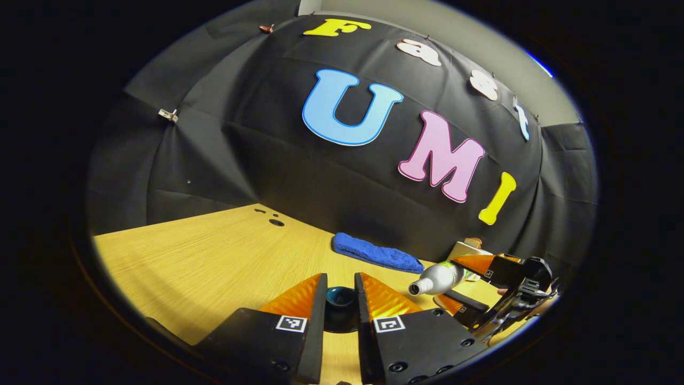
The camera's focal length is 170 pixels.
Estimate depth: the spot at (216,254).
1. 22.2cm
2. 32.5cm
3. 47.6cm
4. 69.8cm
1
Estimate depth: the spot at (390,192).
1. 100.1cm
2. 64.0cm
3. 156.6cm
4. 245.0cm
2
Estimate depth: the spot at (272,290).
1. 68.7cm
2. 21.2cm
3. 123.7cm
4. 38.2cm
2
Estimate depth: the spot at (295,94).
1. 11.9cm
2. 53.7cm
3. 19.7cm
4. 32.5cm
2
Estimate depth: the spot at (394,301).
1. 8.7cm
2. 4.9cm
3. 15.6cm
1
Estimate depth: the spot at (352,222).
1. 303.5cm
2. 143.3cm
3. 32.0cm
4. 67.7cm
4
